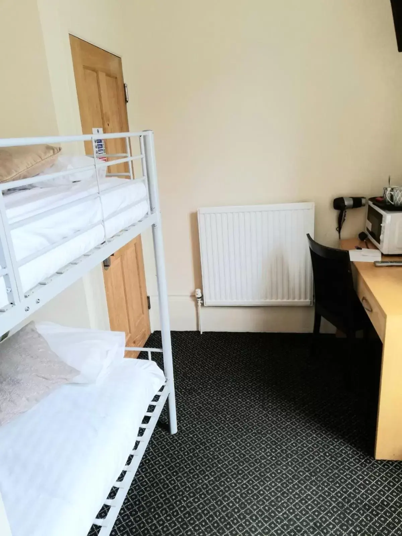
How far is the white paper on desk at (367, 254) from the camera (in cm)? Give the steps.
Opposite edges: (349, 254), (381, 256)
Actual size ≈ 19.1 cm
Size in the image = √((381 - 349)² + (256 - 254)²) = 32 px
Focal length ≈ 410 px
Distance = focal length × actual size / size in the image = 410 × 19.1 / 32 = 244.7 cm
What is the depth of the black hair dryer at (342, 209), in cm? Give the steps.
Opposite edges: (365, 198), (338, 234)
Actual size ≈ 30.7 cm
Size in the image = √((365 - 338)² + (234 - 198)²) = 45 px
Distance = focal length × actual size / size in the image = 410 × 30.7 / 45 = 279.7 cm
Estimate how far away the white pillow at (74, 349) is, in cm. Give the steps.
Opposite edges: (36, 328), (125, 340)
Actual size ≈ 36.6 cm
Size in the image = √((125 - 36)² + (340 - 328)²) = 90 px
Distance = focal length × actual size / size in the image = 410 × 36.6 / 90 = 166.7 cm
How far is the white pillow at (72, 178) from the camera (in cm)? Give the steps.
Opposite edges: (34, 183), (105, 174)
Actual size ≈ 27.8 cm
Size in the image = √((105 - 34)² + (183 - 174)²) = 72 px
Distance = focal length × actual size / size in the image = 410 × 27.8 / 72 = 158.3 cm
